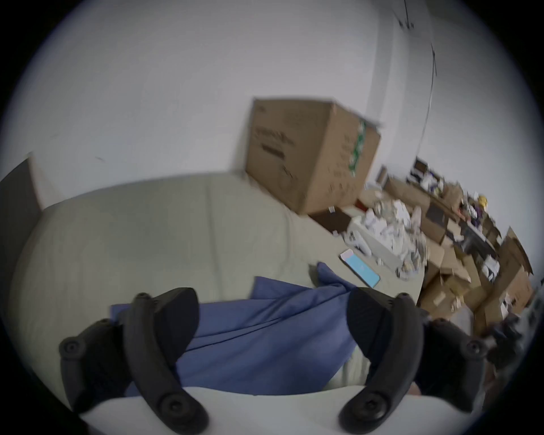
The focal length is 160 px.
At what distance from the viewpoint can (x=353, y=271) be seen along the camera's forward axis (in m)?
0.487

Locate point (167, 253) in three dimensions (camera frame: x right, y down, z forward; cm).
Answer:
(-29.8, 9.9, 39.0)

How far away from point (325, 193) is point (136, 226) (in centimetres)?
79.5

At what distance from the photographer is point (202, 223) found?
0.532 metres

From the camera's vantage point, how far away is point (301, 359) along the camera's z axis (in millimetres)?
231

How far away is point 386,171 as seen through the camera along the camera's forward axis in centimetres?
212.0

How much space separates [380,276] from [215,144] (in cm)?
108.7

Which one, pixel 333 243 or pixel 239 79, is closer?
pixel 333 243

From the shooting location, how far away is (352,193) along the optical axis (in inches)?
34.47

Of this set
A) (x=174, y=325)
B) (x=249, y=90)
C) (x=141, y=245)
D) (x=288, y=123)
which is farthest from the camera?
(x=249, y=90)

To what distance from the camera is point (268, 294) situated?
0.365 meters

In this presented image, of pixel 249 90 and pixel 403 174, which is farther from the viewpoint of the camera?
pixel 403 174

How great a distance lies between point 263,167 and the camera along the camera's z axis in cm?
91.9

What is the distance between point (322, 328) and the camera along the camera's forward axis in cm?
28.8

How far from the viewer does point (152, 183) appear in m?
0.704

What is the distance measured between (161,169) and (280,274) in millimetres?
864

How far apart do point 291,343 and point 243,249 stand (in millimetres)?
297

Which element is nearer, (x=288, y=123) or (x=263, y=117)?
(x=288, y=123)

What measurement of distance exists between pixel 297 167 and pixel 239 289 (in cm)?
55.8

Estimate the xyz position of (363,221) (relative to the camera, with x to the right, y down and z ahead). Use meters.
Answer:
(0.420, 0.015, 0.665)

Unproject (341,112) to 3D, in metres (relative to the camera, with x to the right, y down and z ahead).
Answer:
(0.263, -0.400, 0.490)

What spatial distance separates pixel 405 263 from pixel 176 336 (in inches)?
30.99

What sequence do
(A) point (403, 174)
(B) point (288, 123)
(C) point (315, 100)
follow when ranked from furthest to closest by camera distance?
(A) point (403, 174), (B) point (288, 123), (C) point (315, 100)
